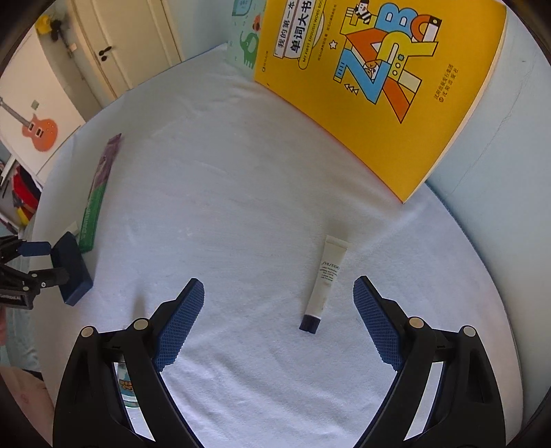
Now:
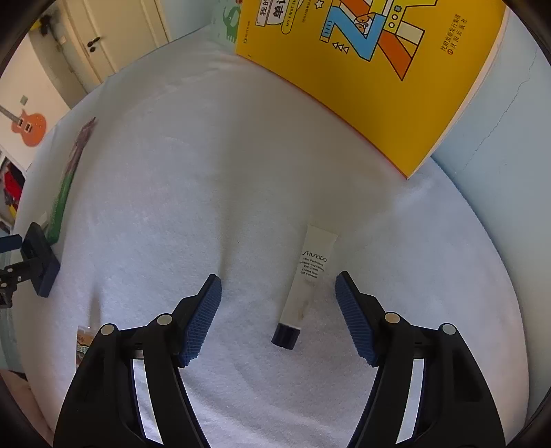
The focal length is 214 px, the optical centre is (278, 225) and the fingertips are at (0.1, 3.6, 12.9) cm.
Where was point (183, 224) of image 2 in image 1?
[226, 239]
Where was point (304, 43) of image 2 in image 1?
[319, 80]
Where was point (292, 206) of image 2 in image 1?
[312, 226]
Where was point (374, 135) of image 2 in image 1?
[376, 166]
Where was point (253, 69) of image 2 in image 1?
[272, 99]
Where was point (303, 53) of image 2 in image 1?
[318, 90]
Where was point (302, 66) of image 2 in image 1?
[317, 101]
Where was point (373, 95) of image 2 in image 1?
[377, 134]
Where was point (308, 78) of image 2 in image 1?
[322, 113]
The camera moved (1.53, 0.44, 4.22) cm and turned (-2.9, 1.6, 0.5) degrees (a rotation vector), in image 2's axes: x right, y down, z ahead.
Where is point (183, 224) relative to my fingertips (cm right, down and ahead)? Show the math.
Same point in image 1: (226, 239)
Lens distortion: too large to triangulate
Depth by eye ≈ 14.1 cm
Right of the camera ≈ -6.8 cm
Down from the camera ≈ -0.1 cm
Offset = (right, down, depth) − fingertips = (-6.8, -0.1, 14.1) − (0.1, 3.6, 12.9) = (-6.9, -3.7, 1.2) cm
Would the fingertips close on that exact spot? no
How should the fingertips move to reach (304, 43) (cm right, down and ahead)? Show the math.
Same point in image 1: (319, 80)
Lens distortion: too large to triangulate
Depth by eye ≈ 16.0 cm
Right of the camera ≈ 2.7 cm
Down from the camera ≈ -18.9 cm
Offset = (right, down, depth) − fingertips = (2.7, -18.9, 16.0) − (0.1, 3.6, 12.9) = (2.6, -22.5, 3.1) cm
Would the fingertips close on that exact spot? no
